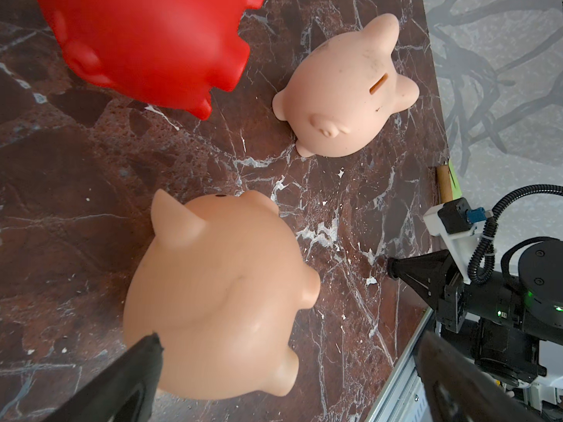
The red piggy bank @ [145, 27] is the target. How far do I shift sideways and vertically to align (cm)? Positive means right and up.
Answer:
[-6.7, 10.1]
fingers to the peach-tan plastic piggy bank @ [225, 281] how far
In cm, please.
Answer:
4.6
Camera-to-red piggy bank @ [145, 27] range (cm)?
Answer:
12.0
